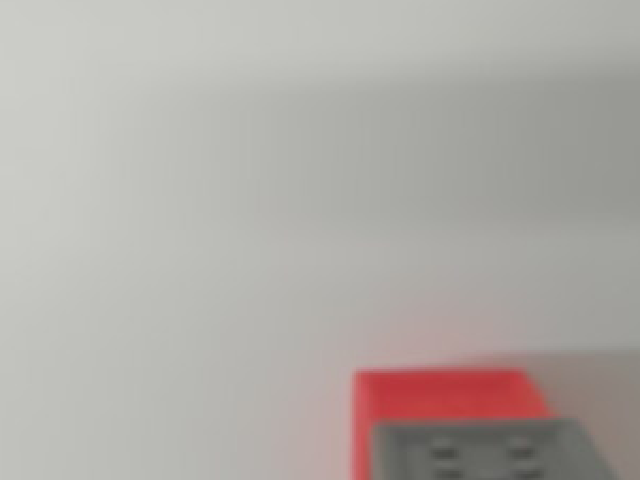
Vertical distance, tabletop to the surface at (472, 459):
7.1 centimetres.
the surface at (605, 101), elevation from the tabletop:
0.0 centimetres.
